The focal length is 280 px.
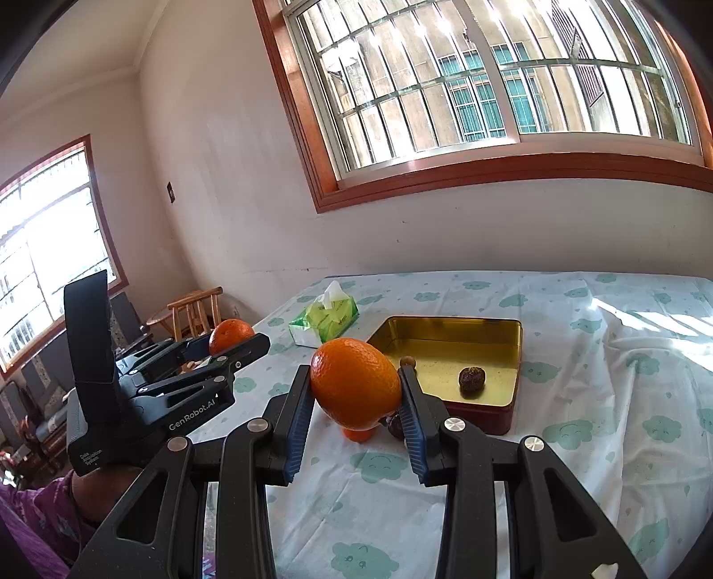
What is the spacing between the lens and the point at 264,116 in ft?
3.231

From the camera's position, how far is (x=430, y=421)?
0.076m

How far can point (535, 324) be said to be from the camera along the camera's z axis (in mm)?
413

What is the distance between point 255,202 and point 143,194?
1972 mm

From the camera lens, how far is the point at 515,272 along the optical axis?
602 millimetres

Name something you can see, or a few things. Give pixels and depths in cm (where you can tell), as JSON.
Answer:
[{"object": "small brown nut", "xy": [407, 362]}, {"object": "tin", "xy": [517, 332], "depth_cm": 36.7}]

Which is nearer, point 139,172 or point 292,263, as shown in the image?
point 292,263

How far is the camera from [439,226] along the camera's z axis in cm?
80.0

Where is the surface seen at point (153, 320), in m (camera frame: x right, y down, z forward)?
(-1.577, 0.139, 1.714)

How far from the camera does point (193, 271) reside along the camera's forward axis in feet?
8.148

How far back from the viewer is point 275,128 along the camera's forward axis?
3.231ft

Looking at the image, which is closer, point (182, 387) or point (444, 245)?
point (182, 387)

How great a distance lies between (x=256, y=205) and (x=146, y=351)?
1300 mm

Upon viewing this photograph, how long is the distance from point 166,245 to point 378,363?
3.086 meters

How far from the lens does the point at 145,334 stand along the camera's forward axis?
167.2 centimetres

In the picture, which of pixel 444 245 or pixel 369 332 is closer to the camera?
pixel 369 332

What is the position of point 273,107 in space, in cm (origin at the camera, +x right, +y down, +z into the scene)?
(-35.2, -84.7, 92.8)

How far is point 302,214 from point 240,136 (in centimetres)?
59.0
